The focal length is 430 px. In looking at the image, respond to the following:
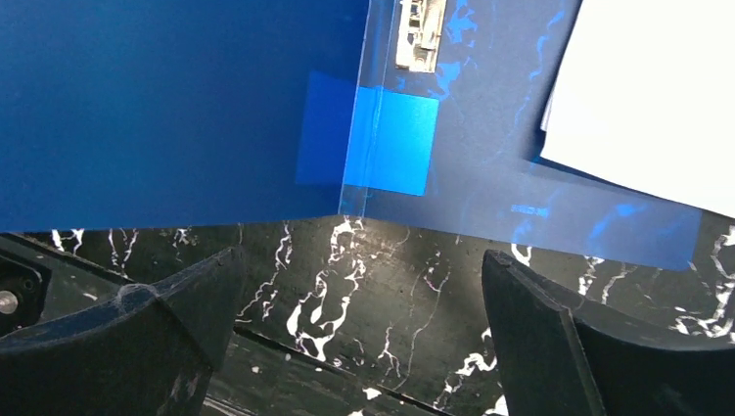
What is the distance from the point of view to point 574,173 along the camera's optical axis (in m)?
0.300

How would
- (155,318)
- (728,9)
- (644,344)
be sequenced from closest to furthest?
1. (644,344)
2. (155,318)
3. (728,9)

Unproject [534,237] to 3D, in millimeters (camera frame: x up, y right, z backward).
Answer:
(-22, 123, -308)

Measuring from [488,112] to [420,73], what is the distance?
0.056m

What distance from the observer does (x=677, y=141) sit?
286 millimetres

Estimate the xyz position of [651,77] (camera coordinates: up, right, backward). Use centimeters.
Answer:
(9.0, 19.6, -28.3)

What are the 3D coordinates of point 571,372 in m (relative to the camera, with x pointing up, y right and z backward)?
(-0.032, 0.039, -0.080)

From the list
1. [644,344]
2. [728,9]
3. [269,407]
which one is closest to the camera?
[644,344]

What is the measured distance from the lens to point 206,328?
0.383 ft

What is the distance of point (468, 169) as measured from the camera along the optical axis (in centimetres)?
30.7

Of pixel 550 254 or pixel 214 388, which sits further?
pixel 214 388

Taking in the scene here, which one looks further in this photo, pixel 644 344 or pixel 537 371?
pixel 537 371

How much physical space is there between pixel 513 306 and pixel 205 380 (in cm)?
8.7

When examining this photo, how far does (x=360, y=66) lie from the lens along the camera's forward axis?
30.4 centimetres

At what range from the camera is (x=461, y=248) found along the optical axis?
315mm

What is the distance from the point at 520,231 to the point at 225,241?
22.5 centimetres

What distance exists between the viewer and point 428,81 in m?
0.302

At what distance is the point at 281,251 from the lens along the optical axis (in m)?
0.331

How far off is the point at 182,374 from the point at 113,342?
0.101ft

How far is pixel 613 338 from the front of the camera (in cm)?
6.8

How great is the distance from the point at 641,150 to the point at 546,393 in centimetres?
26.4

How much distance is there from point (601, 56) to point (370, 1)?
16.5 centimetres

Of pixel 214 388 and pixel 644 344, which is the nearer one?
pixel 644 344
